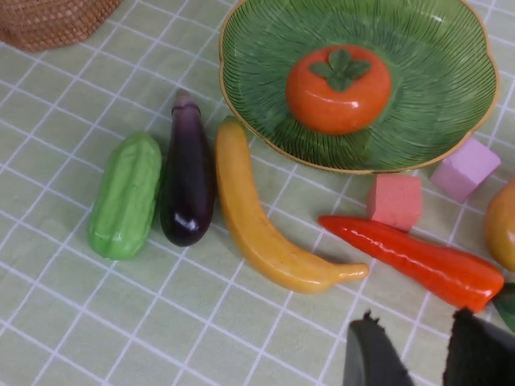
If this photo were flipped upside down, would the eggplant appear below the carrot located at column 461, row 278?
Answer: Yes
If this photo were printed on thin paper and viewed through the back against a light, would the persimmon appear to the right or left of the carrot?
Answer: Right
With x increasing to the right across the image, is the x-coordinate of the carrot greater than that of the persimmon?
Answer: Yes
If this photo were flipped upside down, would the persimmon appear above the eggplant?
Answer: No
